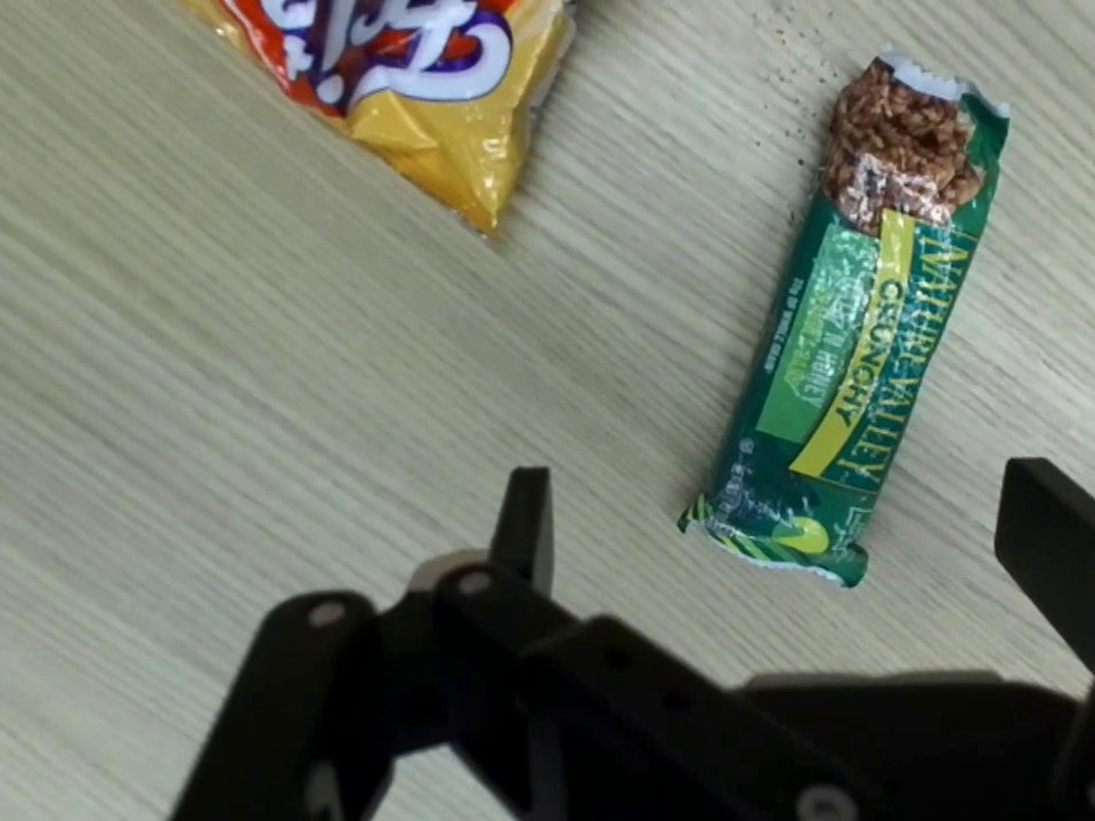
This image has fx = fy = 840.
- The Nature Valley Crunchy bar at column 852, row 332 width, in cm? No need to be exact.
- approximately 4 centimetres
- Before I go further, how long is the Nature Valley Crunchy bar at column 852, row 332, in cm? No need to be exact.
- approximately 12 centimetres
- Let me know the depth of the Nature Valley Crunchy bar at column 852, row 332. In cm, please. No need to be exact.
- approximately 20 centimetres
